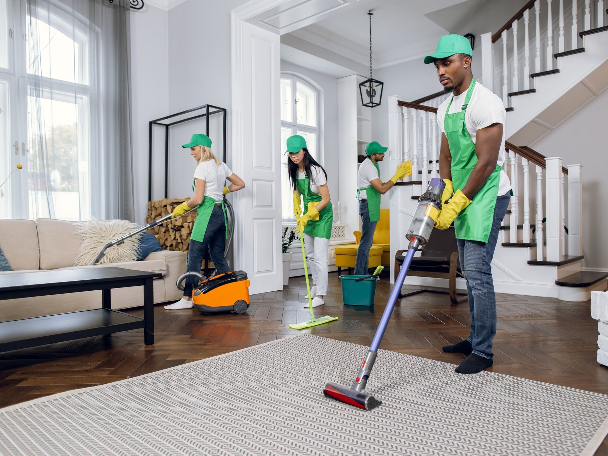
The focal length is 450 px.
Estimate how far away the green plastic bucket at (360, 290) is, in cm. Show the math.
Edges: (341, 289), (375, 289)
Actual span ~ 27.1 cm
Span in pixels = 375 - 341 = 34 px
Distance = focal length * actual span / span in pixels = 450 * 27.1 / 34 = 358.7 cm
